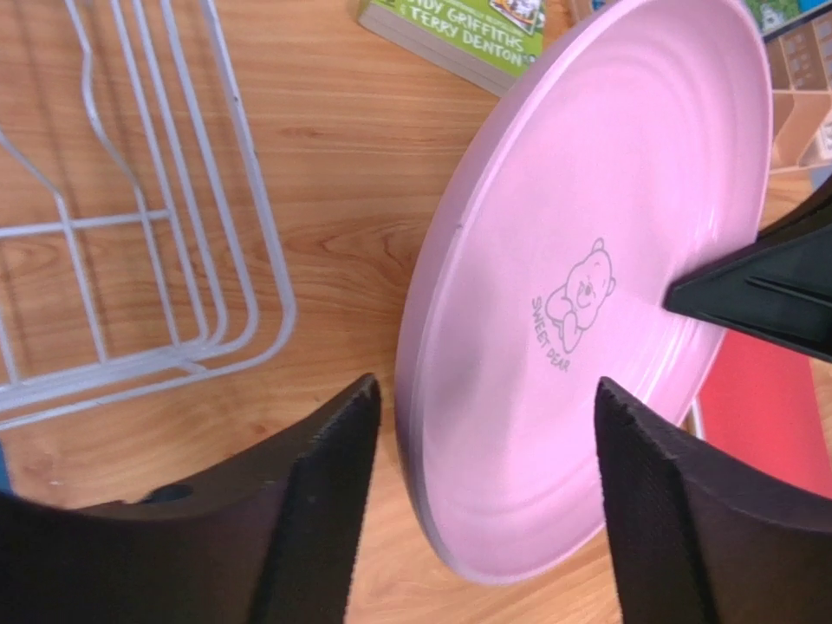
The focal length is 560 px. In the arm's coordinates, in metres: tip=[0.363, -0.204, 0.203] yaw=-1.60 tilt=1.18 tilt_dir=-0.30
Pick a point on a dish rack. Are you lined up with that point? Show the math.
Dish rack: at (109, 287)
Where the gripper would land if lowered vertically: (455, 393)
Gap right in the picture: about -0.092 m
Gap up in the picture: about 0.056 m
Picture right, in the arm's axes = (cos(yaw), sin(yaw)) = (cos(-1.60), sin(-1.60)) = (-0.029, -1.000)
Picture up, in the arm's axes = (-sin(yaw), cos(yaw)) = (1.000, -0.029)
Move = gap right * picture right + gap up * picture up = -0.092 * (-0.029, -1.000) + 0.056 * (1.000, -0.029) = (0.059, 0.090) m
Goal = tip + move = (0.363, -0.204) + (0.059, 0.090) = (0.422, -0.114) m
Distance to move = sqrt(0.059^2 + 0.090^2) = 0.108 m
Lined up (within 0.02 m)? 0.108 >= 0.02, so no
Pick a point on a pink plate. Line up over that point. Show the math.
Pink plate: at (606, 191)
Where the gripper would land if lowered vertically: (455, 393)
Gap right in the picture: about 0.054 m
Gap up in the picture: about 0.075 m
Picture right, in the arm's axes = (cos(yaw), sin(yaw)) = (cos(-1.60), sin(-1.60)) = (-0.029, -1.000)
Picture up, in the arm's axes = (-sin(yaw), cos(yaw)) = (1.000, -0.029)
Move = gap right * picture right + gap up * picture up = 0.054 * (-0.029, -1.000) + 0.075 * (1.000, -0.029) = (0.073, -0.056) m
Goal = tip + move = (0.363, -0.204) + (0.073, -0.056) = (0.436, -0.260) m
Distance to move = sqrt(0.073^2 + (-0.056)^2) = 0.092 m
Lined up before moving (within 0.02 m)? 0.092 >= 0.02, so no
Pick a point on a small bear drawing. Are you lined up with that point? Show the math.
Small bear drawing: at (575, 302)
Where the gripper would land if lowered vertically: (455, 393)
Gap right in the picture: about 0.056 m
Gap up in the picture: about 0.038 m
Picture right, in the arm's axes = (cos(yaw), sin(yaw)) = (cos(-1.60), sin(-1.60)) = (-0.029, -1.000)
Picture up, in the arm's axes = (-sin(yaw), cos(yaw)) = (1.000, -0.029)
Move = gap right * picture right + gap up * picture up = 0.056 * (-0.029, -1.000) + 0.038 * (1.000, -0.029) = (0.036, -0.057) m
Goal = tip + move = (0.363, -0.204) + (0.036, -0.057) = (0.399, -0.261) m
Distance to move = sqrt(0.036^2 + (-0.057)^2) = 0.067 m
Lined up (within 0.02 m)? 0.067 >= 0.02, so no
